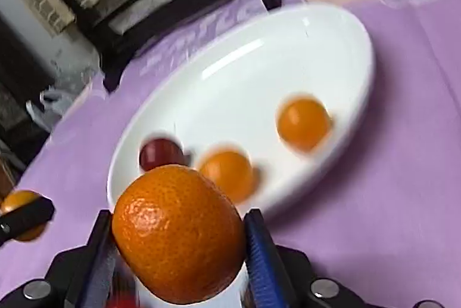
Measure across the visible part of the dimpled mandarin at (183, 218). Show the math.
Real size ≈ 3.8 cm
Opposite edges: (138, 279), (212, 180)
Size in the image = √((212 − 138)² + (279 − 180)²) = 124 px
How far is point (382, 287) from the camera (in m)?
0.140
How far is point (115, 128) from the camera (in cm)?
49.2
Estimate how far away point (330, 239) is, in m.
0.181
